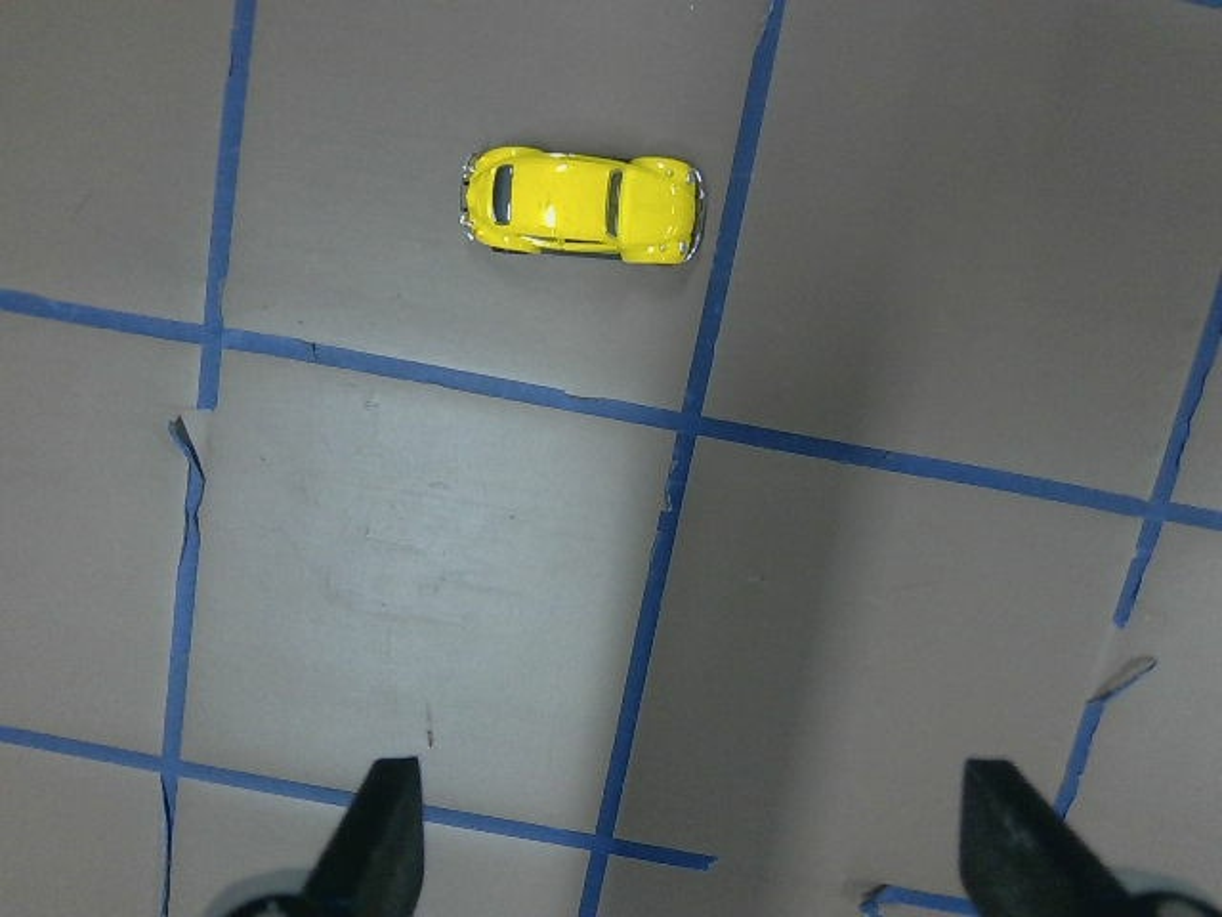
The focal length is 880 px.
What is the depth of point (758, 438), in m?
0.45
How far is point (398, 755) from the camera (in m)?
0.48
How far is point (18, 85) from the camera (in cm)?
41.9
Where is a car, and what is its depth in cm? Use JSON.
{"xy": [531, 201], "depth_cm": 39.3}
